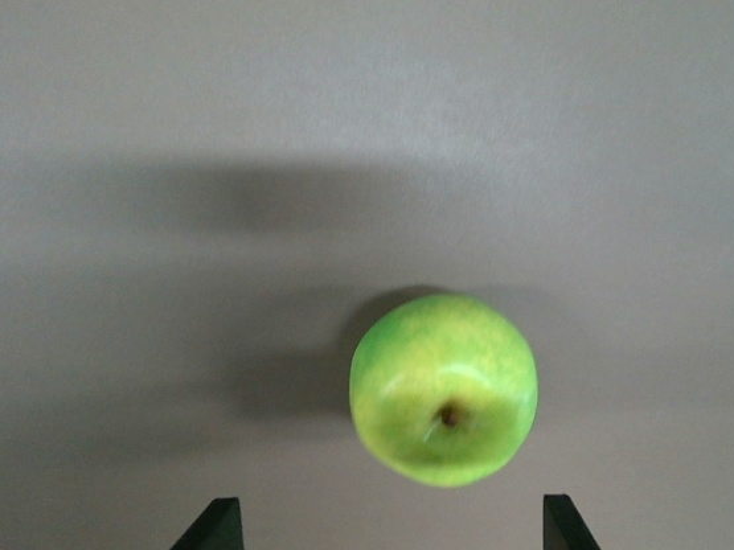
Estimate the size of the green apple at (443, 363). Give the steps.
Actual size ≈ 8.2 cm
Edges: (443, 294), (443, 487)
Size in pixels = 487 - 294 = 193 px
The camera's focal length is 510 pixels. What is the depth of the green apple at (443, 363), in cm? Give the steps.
Depth = focal length · actual size / size in pixels = 510 · 8.2 / 193 = 21.7 cm
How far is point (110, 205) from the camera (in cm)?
22.7
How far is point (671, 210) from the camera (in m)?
0.257
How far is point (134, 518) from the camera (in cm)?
26.9
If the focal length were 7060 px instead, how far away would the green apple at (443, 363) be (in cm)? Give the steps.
Depth = focal length · actual size / size in pixels = 7060 · 8.2 / 193 = 300.0 cm
